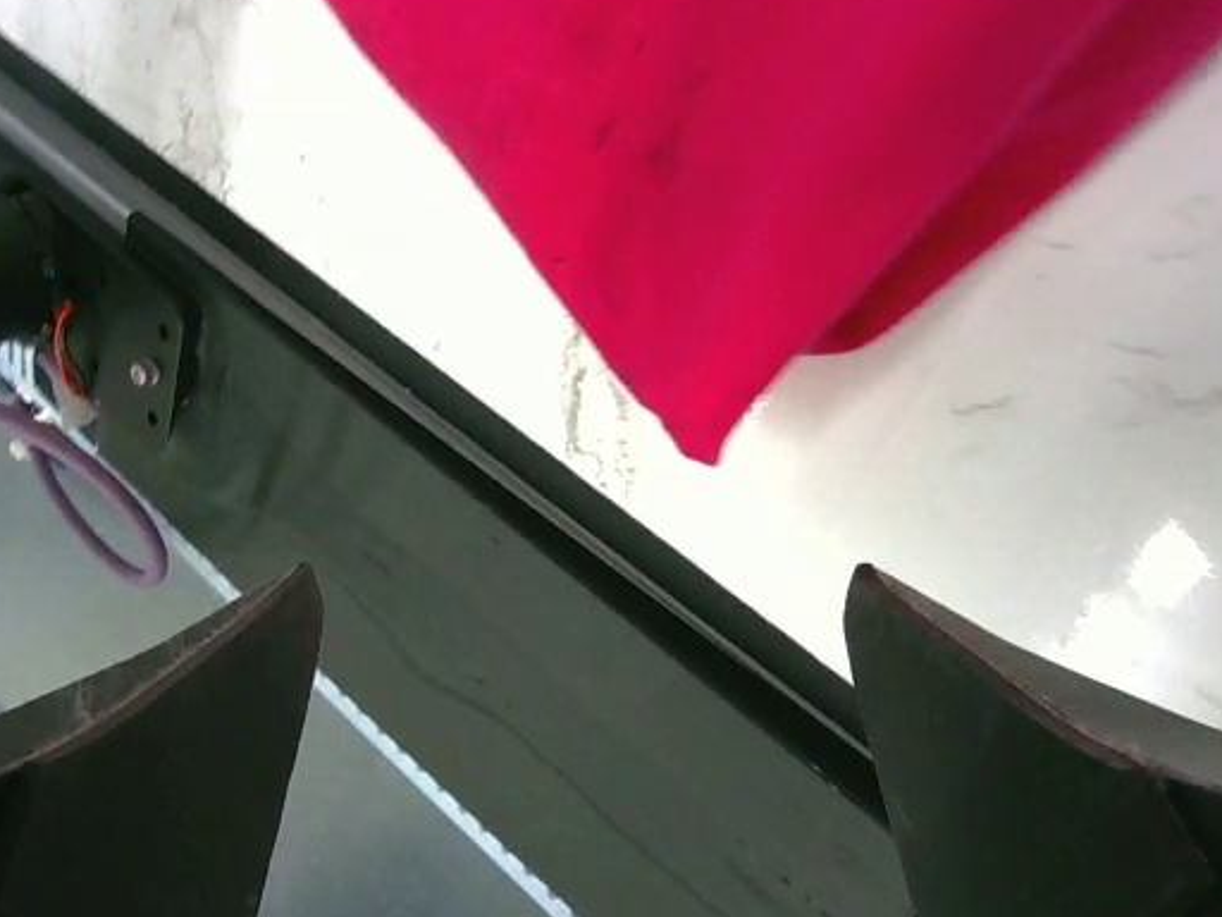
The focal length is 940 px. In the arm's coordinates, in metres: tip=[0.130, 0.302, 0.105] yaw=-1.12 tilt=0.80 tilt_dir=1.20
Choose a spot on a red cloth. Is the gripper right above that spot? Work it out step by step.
Red cloth: at (748, 113)
Going straight down, the gripper lands at: (811, 447)
Offset right in the picture ~ -0.006 m
Offset up in the picture ~ 0.074 m
Picture right, in the arm's axes = (cos(yaw), sin(yaw)) = (cos(-1.12), sin(-1.12)) = (0.436, -0.900)
Picture up, in the arm's axes = (-sin(yaw), cos(yaw)) = (0.900, 0.436)
Move = offset right * picture right + offset up * picture up = -0.006 * (0.436, -0.900) + 0.074 * (0.900, 0.436) = (0.064, 0.038) m
New position = tip + move = (0.130, 0.302) + (0.064, 0.038) = (0.194, 0.340) m
Length of the move = sqrt(0.064**2 + 0.038**2) = 0.074 m
Lined up (within 0.02 m)? 0.074 >= 0.02, so no
